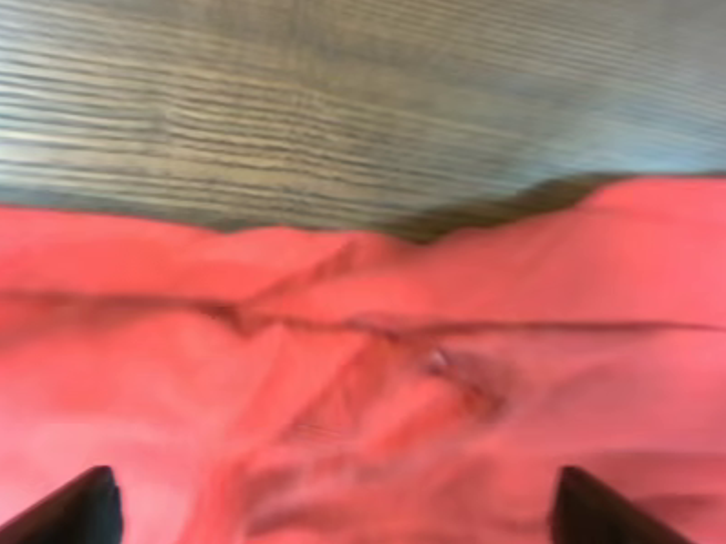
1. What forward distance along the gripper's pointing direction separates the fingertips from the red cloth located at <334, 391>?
Roughly 8.9 cm ahead of the tips.
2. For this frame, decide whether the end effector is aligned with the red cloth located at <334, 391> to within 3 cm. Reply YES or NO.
NO
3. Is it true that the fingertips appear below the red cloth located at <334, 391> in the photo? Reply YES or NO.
YES.
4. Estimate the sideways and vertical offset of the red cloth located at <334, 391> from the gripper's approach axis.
Move 0.2 cm to the left and 4.4 cm down.
